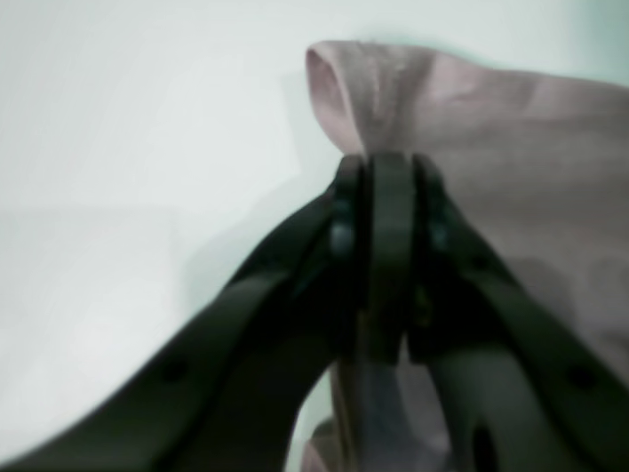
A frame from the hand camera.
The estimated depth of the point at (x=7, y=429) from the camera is 7.4 in.
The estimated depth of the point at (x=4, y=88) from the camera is 7.0 in.
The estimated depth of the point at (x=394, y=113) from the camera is 5.9 in.
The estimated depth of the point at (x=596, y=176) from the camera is 5.7 in.
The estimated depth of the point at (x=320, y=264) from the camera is 3.5 in.
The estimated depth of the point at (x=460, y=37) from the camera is 6.3 in.
